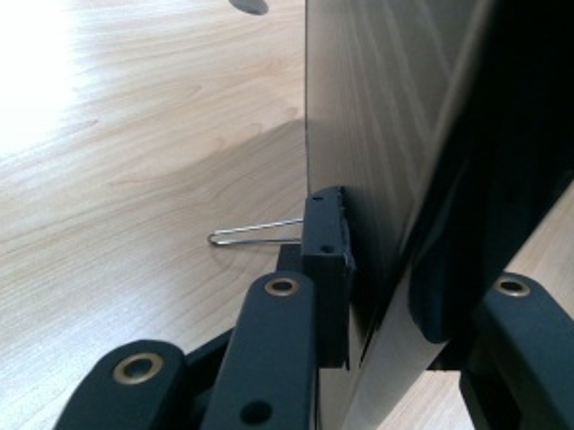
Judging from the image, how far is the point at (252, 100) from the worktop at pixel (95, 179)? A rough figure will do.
roughly 6 in

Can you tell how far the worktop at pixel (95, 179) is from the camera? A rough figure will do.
roughly 12 in

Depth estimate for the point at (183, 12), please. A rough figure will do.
roughly 18 in

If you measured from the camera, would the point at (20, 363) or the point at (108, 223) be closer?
the point at (20, 363)

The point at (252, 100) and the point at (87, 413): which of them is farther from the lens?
the point at (252, 100)

